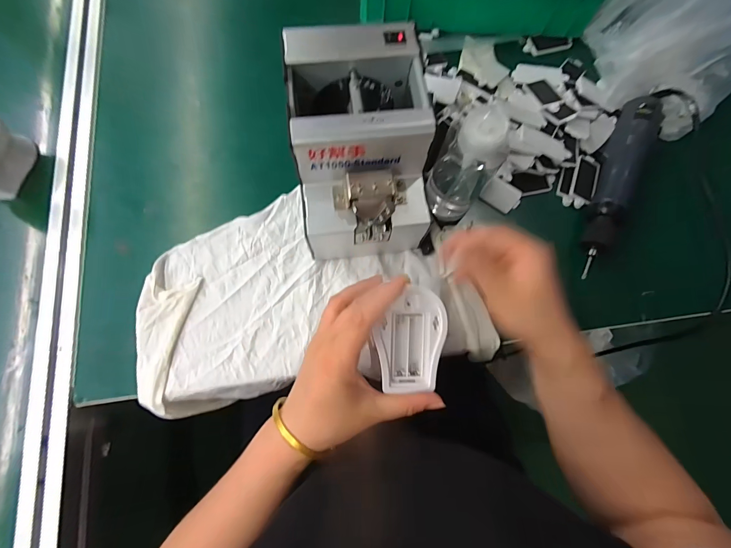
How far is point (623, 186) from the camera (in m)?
0.391
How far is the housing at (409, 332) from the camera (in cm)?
28.3
